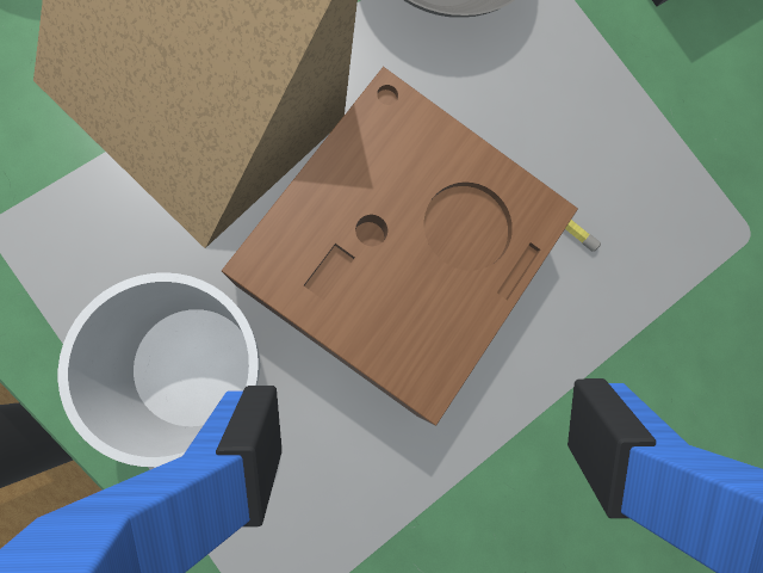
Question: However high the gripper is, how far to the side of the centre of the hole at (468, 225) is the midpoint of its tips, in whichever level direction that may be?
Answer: 4.3 inches

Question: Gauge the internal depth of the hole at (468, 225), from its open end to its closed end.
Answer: 0.3 inches

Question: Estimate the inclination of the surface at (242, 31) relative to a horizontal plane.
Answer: 52 deg

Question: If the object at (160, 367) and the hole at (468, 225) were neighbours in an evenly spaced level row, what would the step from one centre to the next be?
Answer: 7.0 inches

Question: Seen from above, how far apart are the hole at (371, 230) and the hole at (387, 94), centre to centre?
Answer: 3.2 inches

